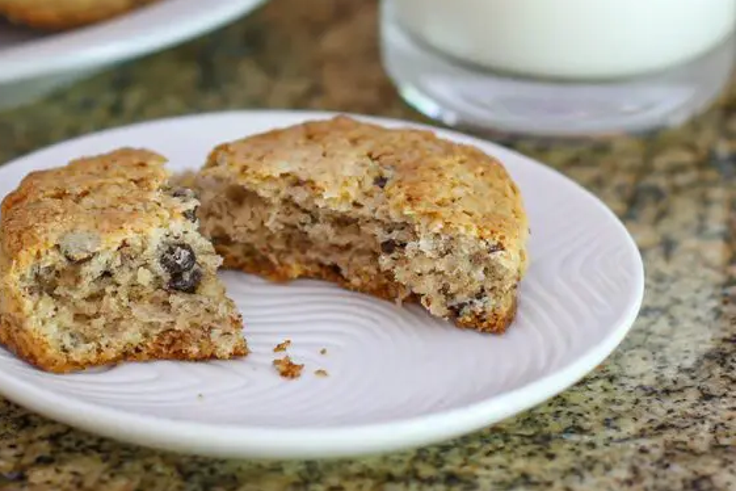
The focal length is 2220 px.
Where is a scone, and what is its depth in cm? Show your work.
Position in the image: (370, 217)
Edge pixels: (197, 177), (525, 251)
Span in pixels = sqrt((525 - 197)^2 + (251 - 177)^2) = 336 px
Physical span ≈ 7.8 cm
Distance from the camera = focal length * physical span / span in pixels = 2220 * 7.8 / 336 = 51.5 cm
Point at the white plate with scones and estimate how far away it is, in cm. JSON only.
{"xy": [298, 338], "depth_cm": 49.7}
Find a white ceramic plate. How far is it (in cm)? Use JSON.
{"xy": [350, 327], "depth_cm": 50.1}
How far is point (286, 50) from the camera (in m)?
0.679
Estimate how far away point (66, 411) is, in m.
0.451
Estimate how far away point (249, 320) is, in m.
0.504
